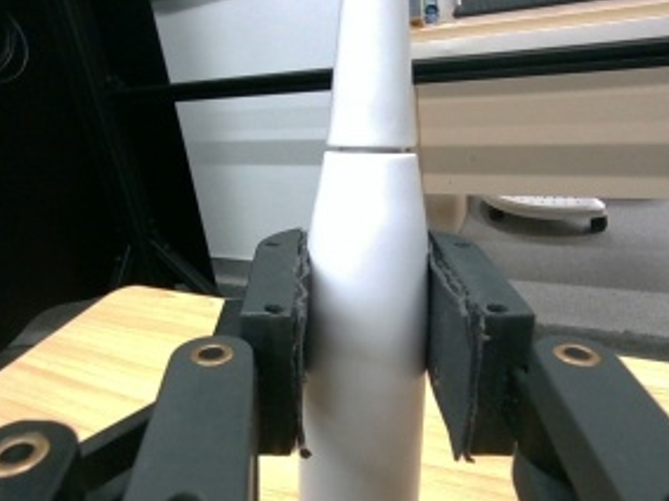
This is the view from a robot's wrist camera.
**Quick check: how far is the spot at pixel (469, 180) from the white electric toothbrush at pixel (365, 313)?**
127.0 centimeters

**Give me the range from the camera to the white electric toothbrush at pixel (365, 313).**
9.4 centimeters

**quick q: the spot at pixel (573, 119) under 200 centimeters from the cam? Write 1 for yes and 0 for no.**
1

